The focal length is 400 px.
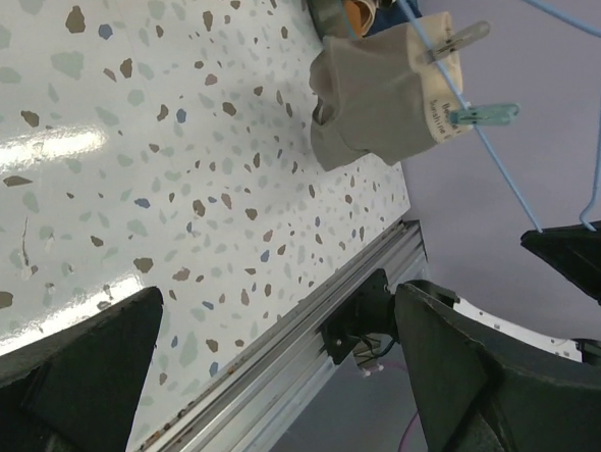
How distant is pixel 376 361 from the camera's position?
2.118ft

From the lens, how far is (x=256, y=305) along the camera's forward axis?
48.4cm

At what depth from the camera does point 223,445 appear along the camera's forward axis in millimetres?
428

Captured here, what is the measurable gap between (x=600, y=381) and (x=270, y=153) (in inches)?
19.14

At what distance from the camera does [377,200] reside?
74.0cm

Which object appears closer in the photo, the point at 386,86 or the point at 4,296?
the point at 4,296

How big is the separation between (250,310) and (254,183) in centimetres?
15.6

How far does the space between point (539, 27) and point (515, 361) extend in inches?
28.92

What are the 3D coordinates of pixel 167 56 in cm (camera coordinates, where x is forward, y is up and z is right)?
(41.3, 17.7, -13.9)

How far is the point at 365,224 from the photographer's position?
0.699 m

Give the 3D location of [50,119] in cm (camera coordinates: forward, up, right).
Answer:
(32.3, 8.7, -20.5)

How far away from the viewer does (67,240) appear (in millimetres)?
326

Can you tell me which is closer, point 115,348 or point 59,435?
point 59,435

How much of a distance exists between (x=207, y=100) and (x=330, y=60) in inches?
5.75

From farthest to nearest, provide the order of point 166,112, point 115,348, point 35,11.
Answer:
point 166,112, point 35,11, point 115,348

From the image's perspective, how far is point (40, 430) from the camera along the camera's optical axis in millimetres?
77

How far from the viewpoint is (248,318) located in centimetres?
47.2

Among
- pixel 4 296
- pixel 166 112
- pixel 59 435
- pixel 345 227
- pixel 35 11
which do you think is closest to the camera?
pixel 59 435

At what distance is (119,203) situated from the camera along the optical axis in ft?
1.190

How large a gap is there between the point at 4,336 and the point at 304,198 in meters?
0.380

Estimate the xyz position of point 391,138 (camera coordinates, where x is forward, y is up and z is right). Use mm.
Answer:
(418, 92, 96)

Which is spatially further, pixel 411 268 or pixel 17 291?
pixel 411 268

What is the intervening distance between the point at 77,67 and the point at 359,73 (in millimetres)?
257
